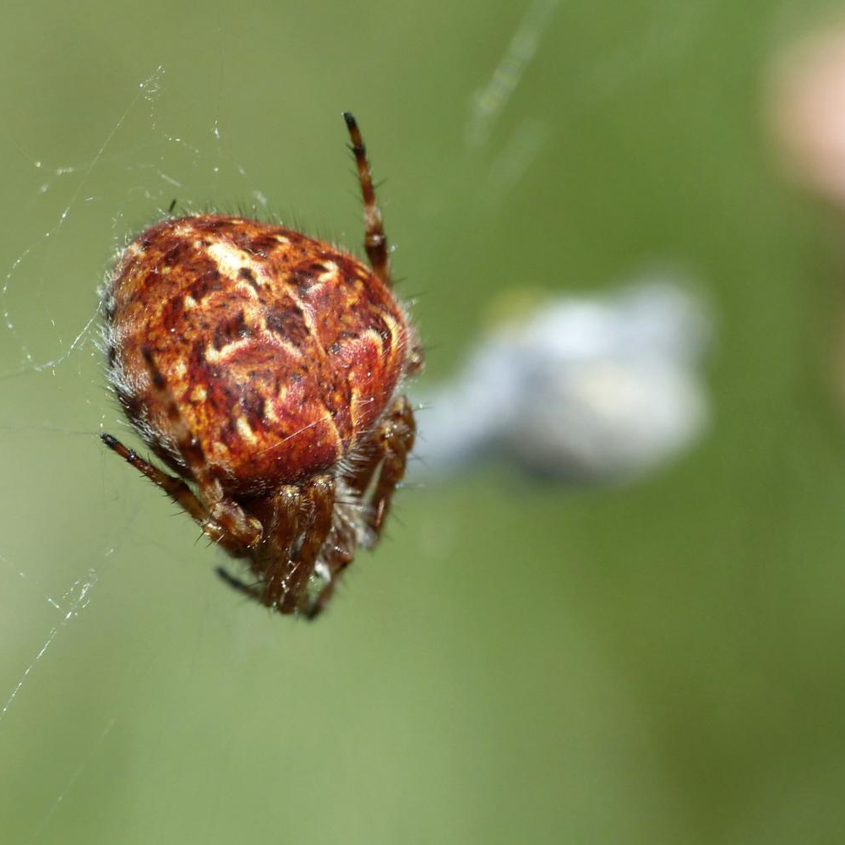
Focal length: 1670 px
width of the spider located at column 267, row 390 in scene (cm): 0.9
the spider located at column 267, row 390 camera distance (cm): 4.3
